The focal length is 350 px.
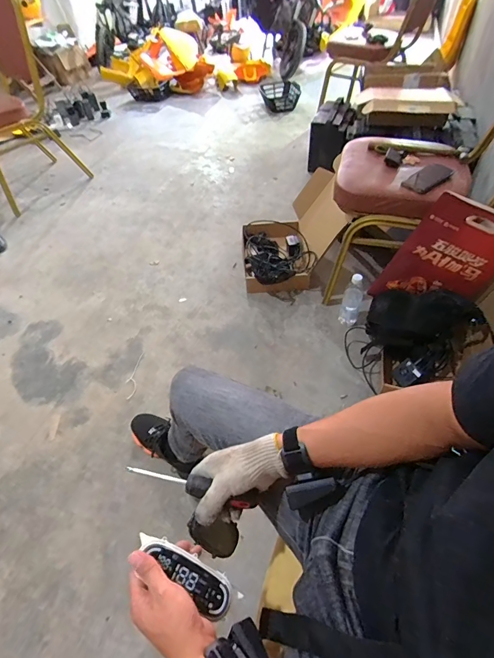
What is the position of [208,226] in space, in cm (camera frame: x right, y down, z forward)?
(-19.5, -52.1, 177.7)

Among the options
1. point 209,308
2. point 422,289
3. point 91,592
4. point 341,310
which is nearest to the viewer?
point 91,592

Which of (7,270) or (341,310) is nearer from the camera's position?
(341,310)

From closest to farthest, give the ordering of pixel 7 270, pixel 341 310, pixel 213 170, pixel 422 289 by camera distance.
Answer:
1. pixel 422 289
2. pixel 341 310
3. pixel 7 270
4. pixel 213 170

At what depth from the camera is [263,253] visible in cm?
150.3

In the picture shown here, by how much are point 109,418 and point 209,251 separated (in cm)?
86.8

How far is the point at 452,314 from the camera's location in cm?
106.1

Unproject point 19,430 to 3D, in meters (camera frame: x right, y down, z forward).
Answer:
(-0.712, 0.317, 1.098)

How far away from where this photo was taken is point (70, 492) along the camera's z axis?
3.225 feet

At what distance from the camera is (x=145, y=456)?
3.388 ft

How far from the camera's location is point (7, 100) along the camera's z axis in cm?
172.0

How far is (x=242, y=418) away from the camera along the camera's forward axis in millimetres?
556

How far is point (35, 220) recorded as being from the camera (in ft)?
6.184

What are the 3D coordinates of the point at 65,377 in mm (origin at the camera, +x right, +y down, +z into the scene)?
(-628, 169, 1215)

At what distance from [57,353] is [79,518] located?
59.3 centimetres

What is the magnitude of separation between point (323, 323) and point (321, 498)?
0.879 meters

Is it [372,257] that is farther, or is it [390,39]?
[390,39]

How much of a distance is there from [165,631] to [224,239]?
59.50 inches

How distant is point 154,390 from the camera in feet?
3.856

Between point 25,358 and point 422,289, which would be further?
point 25,358

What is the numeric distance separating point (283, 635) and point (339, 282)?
1.302m

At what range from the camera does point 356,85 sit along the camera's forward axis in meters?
2.155

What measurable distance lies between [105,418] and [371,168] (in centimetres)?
116.2
